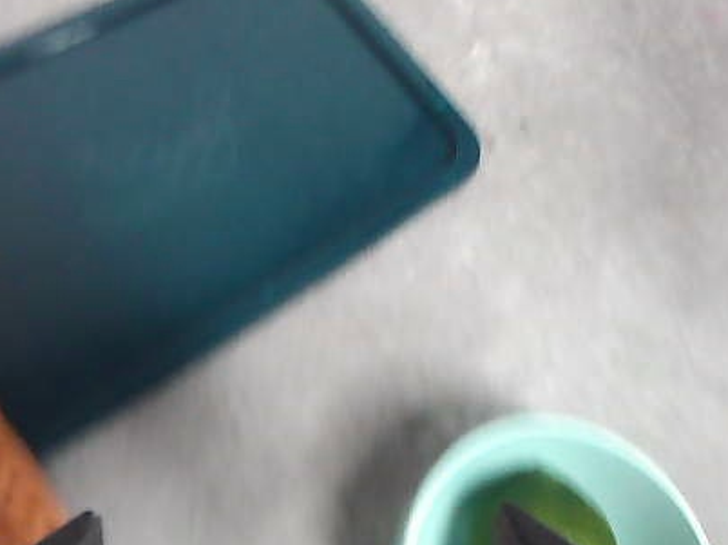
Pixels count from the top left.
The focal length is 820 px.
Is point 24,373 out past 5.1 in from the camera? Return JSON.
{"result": true}
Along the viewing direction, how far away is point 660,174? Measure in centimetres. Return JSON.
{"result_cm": 44.7}
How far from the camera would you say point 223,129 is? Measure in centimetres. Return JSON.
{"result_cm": 37.6}
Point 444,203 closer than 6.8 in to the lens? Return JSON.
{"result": false}
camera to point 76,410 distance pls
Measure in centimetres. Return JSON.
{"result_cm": 30.3}
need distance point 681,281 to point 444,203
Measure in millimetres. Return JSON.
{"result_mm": 126}
